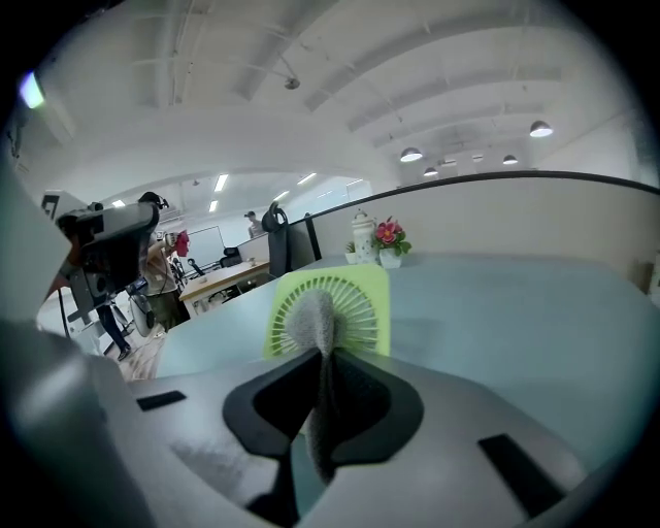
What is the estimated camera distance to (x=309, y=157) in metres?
2.832

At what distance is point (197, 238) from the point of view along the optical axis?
3.125 m

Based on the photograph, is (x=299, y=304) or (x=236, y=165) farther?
(x=236, y=165)

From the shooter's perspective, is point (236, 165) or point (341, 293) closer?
point (341, 293)

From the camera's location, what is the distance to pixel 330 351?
99 millimetres

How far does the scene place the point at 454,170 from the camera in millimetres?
3895

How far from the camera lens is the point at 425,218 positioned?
48.3 centimetres

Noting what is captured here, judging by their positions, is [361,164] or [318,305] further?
[361,164]

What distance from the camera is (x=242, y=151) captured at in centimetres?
194.9

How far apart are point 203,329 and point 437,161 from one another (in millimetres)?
6697

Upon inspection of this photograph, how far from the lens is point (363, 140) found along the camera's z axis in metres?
3.809

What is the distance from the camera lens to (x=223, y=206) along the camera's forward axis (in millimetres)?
4175

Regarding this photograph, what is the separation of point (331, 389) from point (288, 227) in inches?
33.29

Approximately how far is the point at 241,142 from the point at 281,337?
3073 millimetres

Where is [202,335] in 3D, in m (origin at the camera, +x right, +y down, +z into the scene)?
(-0.316, 0.166, 0.302)

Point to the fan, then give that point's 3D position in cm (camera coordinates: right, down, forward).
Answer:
[364, 297], at (3.0, 2.5, 13.3)

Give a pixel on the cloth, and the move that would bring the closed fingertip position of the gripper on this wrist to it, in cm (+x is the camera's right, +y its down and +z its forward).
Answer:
[309, 318], offset (-0.9, -1.6, 0.7)

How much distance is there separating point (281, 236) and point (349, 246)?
0.479 metres

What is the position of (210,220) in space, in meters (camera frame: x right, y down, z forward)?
(-3.775, -1.528, 4.072)
